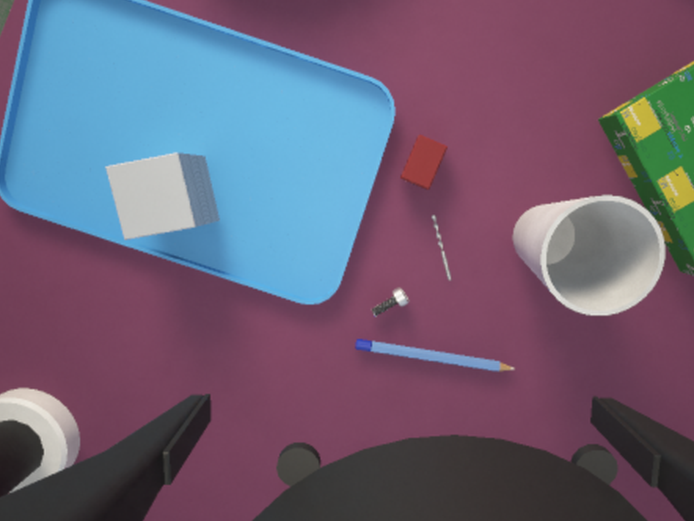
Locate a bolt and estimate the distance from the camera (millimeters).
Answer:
[391,302], 376 millimeters

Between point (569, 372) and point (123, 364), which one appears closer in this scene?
point (569, 372)

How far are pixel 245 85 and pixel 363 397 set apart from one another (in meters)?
0.27

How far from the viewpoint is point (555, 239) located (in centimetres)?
36.4

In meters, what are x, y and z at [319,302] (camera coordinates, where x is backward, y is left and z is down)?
(-0.380, 0.022, 0.034)

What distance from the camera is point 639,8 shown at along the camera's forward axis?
334 millimetres

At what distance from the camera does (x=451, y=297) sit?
0.38 m

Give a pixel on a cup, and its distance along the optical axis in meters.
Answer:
(592, 251), 0.337 meters

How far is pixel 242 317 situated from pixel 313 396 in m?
0.09

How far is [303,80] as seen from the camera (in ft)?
1.17

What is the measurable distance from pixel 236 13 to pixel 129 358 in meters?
0.30

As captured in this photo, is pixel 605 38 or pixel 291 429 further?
pixel 291 429

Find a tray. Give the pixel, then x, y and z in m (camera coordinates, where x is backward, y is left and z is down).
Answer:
(200, 99), at (-0.366, 0.115, -0.126)

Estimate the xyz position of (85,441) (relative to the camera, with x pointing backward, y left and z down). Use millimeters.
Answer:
(-428, 232, 161)

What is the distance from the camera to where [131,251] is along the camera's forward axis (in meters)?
0.40

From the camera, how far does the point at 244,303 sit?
39.6cm

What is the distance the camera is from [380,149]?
356 millimetres

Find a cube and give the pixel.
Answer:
[162,195]

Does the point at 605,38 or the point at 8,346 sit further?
the point at 8,346

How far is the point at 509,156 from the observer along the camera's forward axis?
36.0cm

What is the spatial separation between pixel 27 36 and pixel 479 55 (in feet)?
1.14

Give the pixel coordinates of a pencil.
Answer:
(431,355)

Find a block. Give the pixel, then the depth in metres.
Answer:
(423, 162), 0.346 metres
